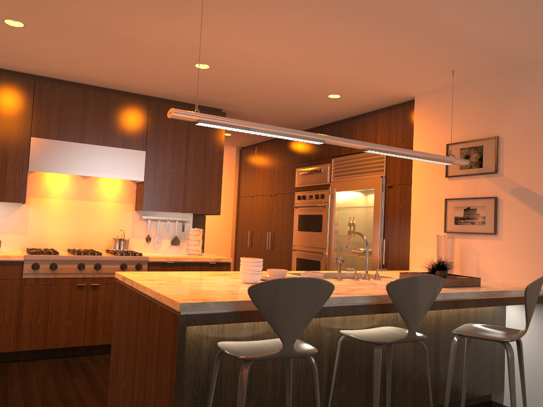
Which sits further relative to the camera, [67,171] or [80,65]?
[67,171]

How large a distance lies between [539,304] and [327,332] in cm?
172

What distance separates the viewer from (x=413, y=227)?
4456mm

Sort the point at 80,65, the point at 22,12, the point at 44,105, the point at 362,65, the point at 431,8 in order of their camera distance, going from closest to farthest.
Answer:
1. the point at 431,8
2. the point at 22,12
3. the point at 362,65
4. the point at 80,65
5. the point at 44,105

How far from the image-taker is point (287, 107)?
5.21 metres

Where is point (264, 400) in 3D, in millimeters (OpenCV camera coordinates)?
(-36, 1059, 2529)

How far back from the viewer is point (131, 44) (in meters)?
3.57

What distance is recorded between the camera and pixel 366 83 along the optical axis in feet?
13.9

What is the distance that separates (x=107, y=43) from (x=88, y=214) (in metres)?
2.01

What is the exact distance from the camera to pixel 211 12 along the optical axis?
2974mm

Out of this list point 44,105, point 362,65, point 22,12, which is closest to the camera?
point 22,12

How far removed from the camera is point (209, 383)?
7.79 feet

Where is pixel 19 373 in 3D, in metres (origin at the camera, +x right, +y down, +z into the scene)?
(-2.00, 1.35, 3.73)

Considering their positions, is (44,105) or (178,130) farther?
(178,130)

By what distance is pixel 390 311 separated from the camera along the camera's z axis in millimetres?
2588

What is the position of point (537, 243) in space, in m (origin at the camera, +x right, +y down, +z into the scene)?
(1.94, 0.29, 3.42)

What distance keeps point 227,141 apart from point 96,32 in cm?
413

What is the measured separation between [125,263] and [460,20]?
3.43 m

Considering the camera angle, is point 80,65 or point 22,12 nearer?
point 22,12

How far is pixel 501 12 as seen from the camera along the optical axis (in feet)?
9.16

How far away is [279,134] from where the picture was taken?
9.59ft

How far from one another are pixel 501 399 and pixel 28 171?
14.9 ft

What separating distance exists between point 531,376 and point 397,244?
1.64m
